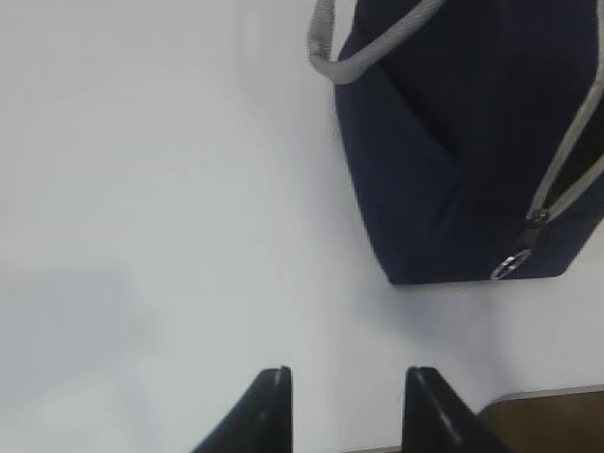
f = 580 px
How far ahead of the fingertips, along the approach axis, is the lunch bag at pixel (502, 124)?
A) 8.0 inches B) 16.5 inches
A)

Which way is the lunch bag from the fingertips, left or right, and how far?
A) 3.2 inches to the left B) 3.2 inches to the right
B)

Self-check: in my camera frame, up or down to aim at the lunch bag?
A) up B) down
A)

